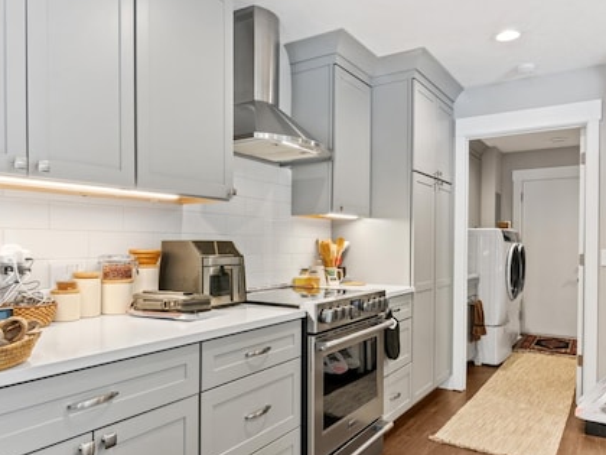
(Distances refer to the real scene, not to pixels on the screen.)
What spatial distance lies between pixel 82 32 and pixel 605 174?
3559 millimetres

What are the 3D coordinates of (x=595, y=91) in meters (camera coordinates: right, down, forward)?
(2.10, -0.97, 3.73)

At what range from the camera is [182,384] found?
157 centimetres

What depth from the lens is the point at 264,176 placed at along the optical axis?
311 cm

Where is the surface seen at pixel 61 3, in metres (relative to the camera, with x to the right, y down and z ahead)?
(-0.78, -0.72, 1.58)

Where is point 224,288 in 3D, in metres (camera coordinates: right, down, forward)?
(-0.37, 0.29, 2.31)

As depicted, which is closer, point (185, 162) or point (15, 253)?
point (15, 253)

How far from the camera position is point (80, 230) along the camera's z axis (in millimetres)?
1991

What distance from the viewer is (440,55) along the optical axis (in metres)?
3.48

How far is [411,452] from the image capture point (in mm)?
2885

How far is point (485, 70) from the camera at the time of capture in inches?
148

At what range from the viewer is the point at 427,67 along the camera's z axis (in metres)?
3.55

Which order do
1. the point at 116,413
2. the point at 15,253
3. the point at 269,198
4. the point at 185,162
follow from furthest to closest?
1. the point at 269,198
2. the point at 185,162
3. the point at 15,253
4. the point at 116,413

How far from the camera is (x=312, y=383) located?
2.20 m

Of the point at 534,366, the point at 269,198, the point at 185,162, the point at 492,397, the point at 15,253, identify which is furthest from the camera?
the point at 534,366

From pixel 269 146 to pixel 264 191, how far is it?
45cm

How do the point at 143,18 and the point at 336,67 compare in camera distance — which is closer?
the point at 143,18

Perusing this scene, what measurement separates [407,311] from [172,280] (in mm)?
1779

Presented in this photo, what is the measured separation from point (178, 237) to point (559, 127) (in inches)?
119

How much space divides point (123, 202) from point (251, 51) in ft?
3.76

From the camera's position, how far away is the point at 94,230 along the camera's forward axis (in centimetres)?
205

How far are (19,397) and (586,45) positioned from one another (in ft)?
12.1

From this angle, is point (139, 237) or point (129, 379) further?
point (139, 237)
